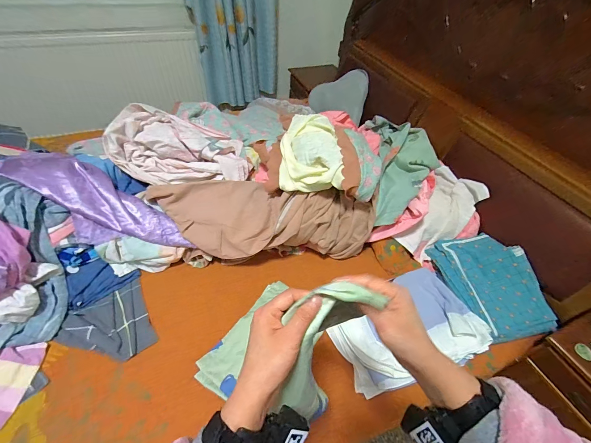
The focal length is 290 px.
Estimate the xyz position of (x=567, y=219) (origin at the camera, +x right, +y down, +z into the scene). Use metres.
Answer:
(0.767, -0.005, 0.815)

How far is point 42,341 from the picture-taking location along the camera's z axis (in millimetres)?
792

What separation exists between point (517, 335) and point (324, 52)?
1753 millimetres

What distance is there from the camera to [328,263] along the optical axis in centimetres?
106.0

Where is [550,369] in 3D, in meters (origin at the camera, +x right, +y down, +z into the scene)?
(0.739, 0.431, 0.821)

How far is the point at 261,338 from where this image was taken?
0.918 feet

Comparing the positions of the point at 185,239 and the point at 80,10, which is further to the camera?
the point at 80,10

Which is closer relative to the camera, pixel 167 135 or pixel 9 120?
pixel 167 135

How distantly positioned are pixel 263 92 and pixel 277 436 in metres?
1.957

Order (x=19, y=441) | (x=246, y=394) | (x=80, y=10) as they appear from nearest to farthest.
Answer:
(x=246, y=394) < (x=19, y=441) < (x=80, y=10)

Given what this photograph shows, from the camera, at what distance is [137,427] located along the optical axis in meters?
0.696

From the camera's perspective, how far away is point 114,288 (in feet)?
3.048

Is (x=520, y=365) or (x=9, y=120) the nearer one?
(x=520, y=365)

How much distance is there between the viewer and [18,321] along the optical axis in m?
0.771

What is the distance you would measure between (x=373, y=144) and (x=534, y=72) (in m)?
0.504

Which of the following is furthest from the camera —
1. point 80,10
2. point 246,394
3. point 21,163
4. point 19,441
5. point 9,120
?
point 9,120

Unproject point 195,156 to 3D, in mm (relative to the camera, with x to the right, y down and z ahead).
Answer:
(-340, -219, 974)

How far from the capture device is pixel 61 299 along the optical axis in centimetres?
84.6

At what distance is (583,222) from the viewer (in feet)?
2.609

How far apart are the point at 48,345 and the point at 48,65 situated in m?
1.600

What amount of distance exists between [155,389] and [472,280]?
99.6 centimetres

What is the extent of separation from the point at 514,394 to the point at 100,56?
2.220 metres

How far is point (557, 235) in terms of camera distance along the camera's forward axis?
0.844 meters
